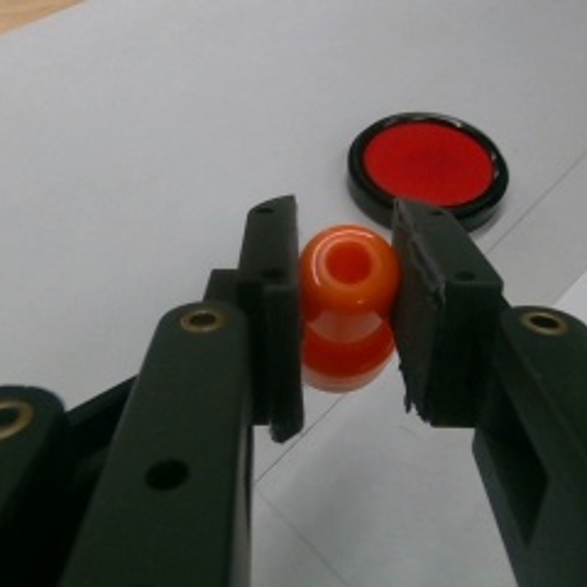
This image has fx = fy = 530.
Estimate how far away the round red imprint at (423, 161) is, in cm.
22.4
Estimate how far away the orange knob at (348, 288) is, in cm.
11.0
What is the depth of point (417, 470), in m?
0.161
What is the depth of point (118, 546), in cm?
4.5
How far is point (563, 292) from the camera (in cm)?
20.2
